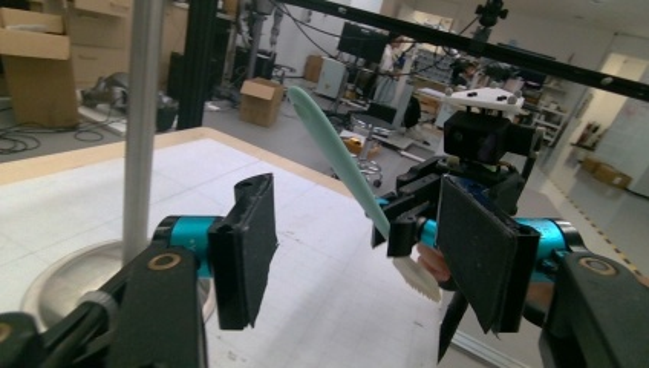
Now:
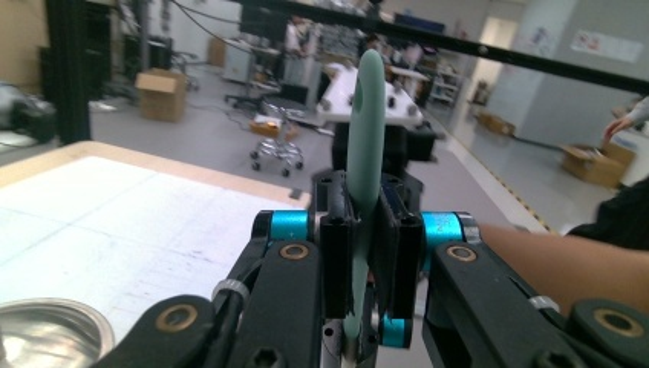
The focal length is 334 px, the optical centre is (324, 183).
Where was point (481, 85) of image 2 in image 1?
[591, 127]
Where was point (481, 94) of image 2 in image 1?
[589, 137]
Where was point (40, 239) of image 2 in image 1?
[169, 196]
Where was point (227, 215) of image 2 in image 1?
[317, 206]
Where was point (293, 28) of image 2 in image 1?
[389, 51]
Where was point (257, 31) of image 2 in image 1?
[355, 51]
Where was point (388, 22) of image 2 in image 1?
[496, 46]
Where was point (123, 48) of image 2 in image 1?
[234, 58]
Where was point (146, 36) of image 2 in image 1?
[255, 48]
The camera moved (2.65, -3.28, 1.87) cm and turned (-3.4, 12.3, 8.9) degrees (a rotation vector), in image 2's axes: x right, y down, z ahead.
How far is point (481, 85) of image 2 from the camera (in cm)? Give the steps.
Match in image 1: (591, 127)
Lens distortion: small
Corrected for the turn = (591, 127) rotated by (3.4, -12.3, -8.9) degrees = (481, 84)
Disparity in y = 84 - 85 = -1 px, too small to triangulate
Depth ≈ 555.0 cm
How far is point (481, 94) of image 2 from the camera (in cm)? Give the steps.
Match in image 1: (589, 137)
Lens distortion: small
Corrected for the turn = (589, 137) rotated by (3.4, -12.3, -8.9) degrees = (480, 93)
Disparity in x = 480 - 481 = -1 px, too small to triangulate
Depth ≈ 556.4 cm
